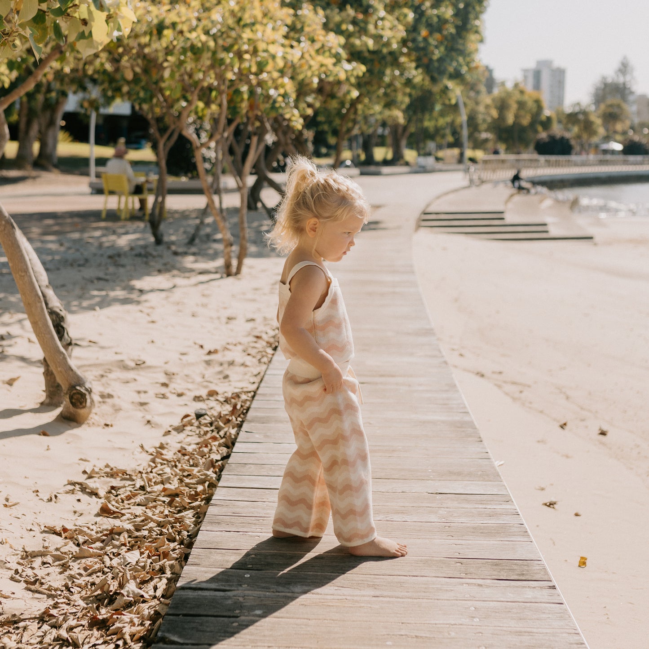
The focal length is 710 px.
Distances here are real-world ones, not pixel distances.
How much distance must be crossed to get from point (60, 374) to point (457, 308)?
267 inches

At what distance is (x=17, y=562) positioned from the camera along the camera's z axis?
311cm

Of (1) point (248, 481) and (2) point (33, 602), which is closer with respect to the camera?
(2) point (33, 602)

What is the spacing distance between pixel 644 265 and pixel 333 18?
846cm

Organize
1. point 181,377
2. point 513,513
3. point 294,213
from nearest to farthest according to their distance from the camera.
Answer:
1. point 294,213
2. point 513,513
3. point 181,377

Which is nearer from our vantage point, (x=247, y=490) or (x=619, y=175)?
(x=247, y=490)

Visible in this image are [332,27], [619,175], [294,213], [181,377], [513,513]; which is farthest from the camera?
[619,175]

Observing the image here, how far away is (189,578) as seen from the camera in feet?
8.75

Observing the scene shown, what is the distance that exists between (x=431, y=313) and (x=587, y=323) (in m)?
2.08

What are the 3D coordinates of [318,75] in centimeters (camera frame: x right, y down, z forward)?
(-10, -400, 1137)

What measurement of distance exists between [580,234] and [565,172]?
29423 mm

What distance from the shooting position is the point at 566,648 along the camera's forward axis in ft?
7.55

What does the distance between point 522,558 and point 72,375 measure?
3077 millimetres

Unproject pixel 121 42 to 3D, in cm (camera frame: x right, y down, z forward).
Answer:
(-280, -387, 973)

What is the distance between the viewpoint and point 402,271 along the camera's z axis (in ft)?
33.4

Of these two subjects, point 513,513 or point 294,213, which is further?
point 513,513

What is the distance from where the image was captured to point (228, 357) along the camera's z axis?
6668 millimetres

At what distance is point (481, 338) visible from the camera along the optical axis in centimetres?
867

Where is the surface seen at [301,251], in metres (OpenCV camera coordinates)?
(-0.09, -0.27, 2.65)

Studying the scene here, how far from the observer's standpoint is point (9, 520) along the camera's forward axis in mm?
3436

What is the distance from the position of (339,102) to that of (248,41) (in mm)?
7091

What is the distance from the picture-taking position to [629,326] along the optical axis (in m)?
9.55

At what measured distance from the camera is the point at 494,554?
2.85m
